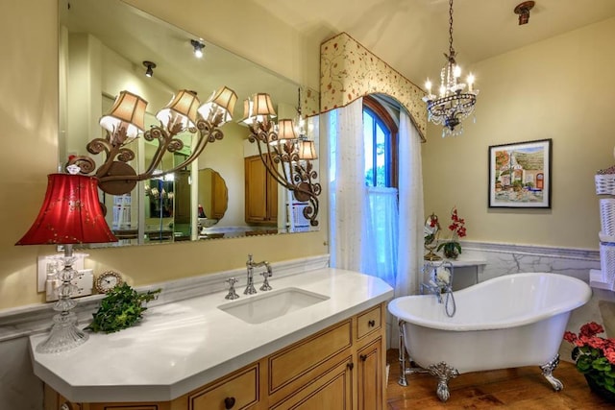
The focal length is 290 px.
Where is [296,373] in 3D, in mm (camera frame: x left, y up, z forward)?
(42, -643, 1104)

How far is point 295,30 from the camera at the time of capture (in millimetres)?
2043

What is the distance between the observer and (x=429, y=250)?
3320 millimetres

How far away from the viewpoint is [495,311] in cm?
260

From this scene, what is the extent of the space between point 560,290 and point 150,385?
3.02 m

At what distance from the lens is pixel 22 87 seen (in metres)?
1.03

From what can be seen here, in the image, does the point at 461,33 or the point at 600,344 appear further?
the point at 461,33

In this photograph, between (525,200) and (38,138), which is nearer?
(38,138)

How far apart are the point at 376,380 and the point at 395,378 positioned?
104 cm

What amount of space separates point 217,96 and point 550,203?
312 centimetres

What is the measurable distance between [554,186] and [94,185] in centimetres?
356

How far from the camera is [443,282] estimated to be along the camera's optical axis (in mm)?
2498

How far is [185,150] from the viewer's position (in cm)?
146

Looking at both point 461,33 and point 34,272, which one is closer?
point 34,272

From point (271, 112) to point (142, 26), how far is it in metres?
0.72

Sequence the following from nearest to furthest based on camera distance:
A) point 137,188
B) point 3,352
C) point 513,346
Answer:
point 3,352
point 137,188
point 513,346

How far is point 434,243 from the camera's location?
3461 mm

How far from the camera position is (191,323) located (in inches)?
44.7

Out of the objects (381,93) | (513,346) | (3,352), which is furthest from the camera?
(381,93)

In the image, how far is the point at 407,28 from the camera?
8.10 ft

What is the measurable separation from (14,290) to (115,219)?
384 mm

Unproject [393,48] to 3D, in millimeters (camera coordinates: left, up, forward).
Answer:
(-757, 1378, 2539)

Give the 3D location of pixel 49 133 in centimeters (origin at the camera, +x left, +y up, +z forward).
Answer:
(97, 27, 108)
